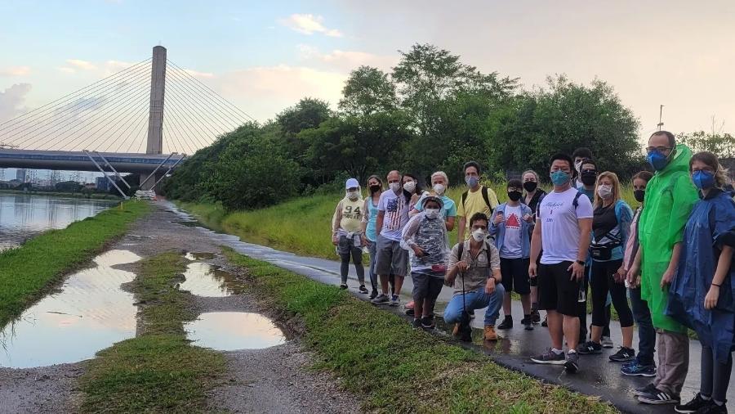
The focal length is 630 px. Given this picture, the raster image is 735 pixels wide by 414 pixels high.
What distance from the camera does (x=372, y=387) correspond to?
570 cm

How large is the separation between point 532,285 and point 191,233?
22094 millimetres

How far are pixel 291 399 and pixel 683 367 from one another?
3.25m

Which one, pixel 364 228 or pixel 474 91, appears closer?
pixel 364 228

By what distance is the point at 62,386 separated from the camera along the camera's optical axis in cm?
579

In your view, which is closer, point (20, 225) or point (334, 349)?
point (334, 349)

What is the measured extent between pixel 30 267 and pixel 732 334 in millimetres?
13123

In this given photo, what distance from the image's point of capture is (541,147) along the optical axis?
935 inches

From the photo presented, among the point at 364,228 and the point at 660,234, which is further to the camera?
the point at 364,228

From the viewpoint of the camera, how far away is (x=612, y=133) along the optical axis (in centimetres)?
2284

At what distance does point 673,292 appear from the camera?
13.5ft

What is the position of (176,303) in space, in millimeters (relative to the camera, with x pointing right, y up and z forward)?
(-2976, -1510, 9797)

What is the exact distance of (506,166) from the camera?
87.1 feet

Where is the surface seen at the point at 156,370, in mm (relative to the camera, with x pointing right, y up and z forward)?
(-2075, -1602, 6172)

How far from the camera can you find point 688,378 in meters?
5.04

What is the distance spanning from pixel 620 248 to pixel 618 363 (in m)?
1.01

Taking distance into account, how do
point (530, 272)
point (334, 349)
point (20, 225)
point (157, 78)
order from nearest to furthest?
point (530, 272) < point (334, 349) < point (20, 225) < point (157, 78)

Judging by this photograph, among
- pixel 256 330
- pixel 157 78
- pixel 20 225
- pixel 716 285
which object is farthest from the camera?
pixel 157 78

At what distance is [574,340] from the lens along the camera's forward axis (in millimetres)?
5055

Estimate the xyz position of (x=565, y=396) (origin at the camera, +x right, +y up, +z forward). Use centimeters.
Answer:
(138, -132, 438)

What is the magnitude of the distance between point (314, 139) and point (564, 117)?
19609mm

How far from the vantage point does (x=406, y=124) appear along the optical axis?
3738cm

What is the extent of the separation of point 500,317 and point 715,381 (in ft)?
13.2
